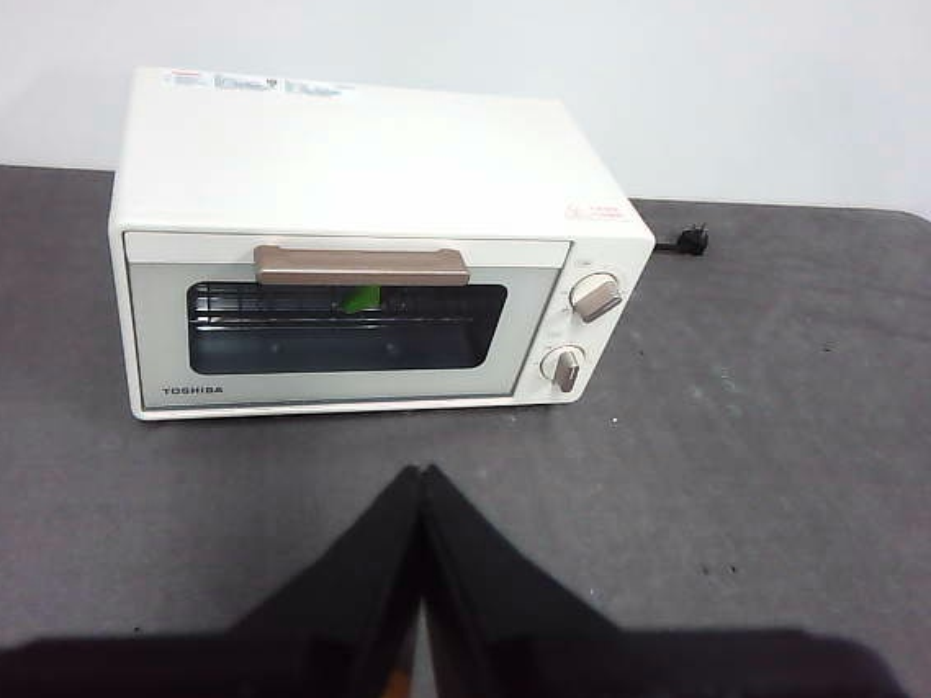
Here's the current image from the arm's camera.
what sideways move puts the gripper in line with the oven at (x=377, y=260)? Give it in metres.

left by 0.028 m

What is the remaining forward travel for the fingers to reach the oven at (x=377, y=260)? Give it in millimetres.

349 mm

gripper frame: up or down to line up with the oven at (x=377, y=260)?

down

